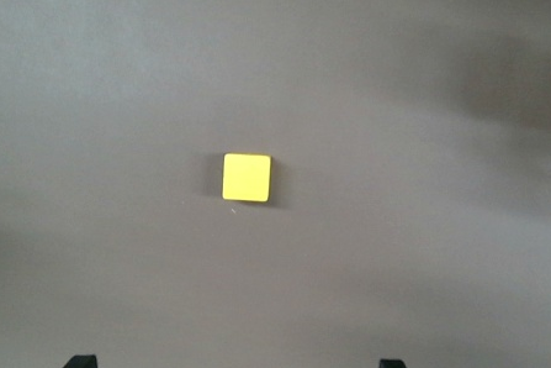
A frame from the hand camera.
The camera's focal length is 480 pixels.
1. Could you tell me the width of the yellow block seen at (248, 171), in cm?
Somewhere near 4.9 centimeters.
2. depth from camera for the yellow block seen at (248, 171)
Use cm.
Depth: 50.6 centimeters.
